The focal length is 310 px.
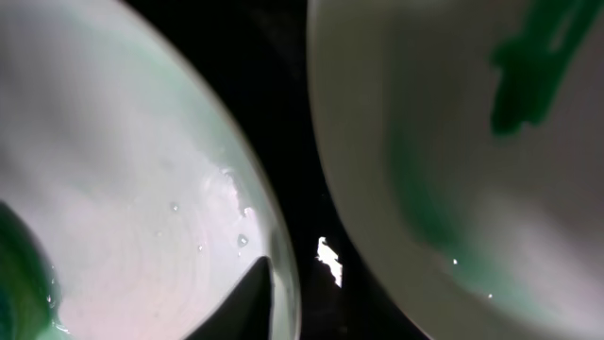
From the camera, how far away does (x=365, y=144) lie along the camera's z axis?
0.073 metres

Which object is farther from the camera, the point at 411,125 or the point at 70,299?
the point at 70,299

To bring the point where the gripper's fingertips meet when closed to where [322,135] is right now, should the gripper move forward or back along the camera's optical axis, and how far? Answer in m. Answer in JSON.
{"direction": "back", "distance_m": 0.022}

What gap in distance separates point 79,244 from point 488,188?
13.2cm

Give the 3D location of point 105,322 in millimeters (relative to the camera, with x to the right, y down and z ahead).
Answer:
(-78, 61, 121)

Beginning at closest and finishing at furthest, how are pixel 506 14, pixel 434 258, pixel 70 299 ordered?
pixel 506 14, pixel 434 258, pixel 70 299

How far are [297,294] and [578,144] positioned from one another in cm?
8.3

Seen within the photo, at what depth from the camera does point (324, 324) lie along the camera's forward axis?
10.3 cm

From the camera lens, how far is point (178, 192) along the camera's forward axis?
94 millimetres

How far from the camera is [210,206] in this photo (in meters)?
0.093

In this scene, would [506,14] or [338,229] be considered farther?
[338,229]

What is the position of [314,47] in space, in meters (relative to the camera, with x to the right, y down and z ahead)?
(0.003, -0.027, 0.069)

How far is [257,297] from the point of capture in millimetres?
69

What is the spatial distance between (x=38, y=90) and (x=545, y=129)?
13.5cm

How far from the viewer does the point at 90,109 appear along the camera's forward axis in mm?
89

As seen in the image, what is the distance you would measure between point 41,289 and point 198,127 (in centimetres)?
10.2

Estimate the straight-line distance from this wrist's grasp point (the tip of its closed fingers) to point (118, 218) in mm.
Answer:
63

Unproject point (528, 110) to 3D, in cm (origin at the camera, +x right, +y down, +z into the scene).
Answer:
(5.2, -1.3, 6.8)

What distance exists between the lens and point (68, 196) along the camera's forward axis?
0.102m

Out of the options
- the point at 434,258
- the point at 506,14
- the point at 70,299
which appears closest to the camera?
the point at 506,14

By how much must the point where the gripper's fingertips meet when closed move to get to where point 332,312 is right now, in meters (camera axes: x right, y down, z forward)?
(0.011, 0.013, 0.007)

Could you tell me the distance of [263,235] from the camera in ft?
0.305

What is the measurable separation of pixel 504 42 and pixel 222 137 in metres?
0.070

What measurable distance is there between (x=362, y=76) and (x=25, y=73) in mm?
95

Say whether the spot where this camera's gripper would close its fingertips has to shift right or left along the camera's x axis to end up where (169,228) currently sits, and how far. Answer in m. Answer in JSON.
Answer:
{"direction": "left", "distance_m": 0.042}

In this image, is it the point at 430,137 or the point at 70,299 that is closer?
the point at 430,137

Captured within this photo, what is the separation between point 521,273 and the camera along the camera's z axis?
0.082 meters
